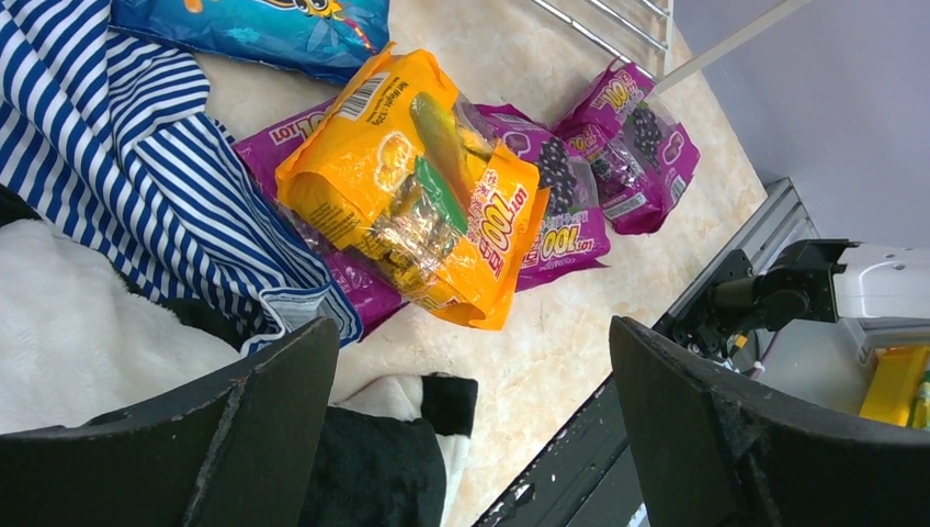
Question: Toward the orange candy bag @ (415, 191): must the purple candy bag @ (617, 126) shift left or right in the frame?
(A) left
(B) right
Answer: A

Question: The purple candy bag @ (617, 126) is the goal; which way does the orange candy bag @ (415, 191) move relative to the camera: farther or closer?
(A) closer
(B) farther
Answer: B

Question: Which side of the image would the purple candy bag @ (617, 126) move toward on its way to the blue-and-white striped cloth @ (121, 164), the left or the right?
(A) left
(B) right
Answer: A

Question: Considering the gripper fingers open to 9 cm, is the orange candy bag @ (415, 191) narrow enough to fit between them?
(A) No
(B) Yes
Answer: A

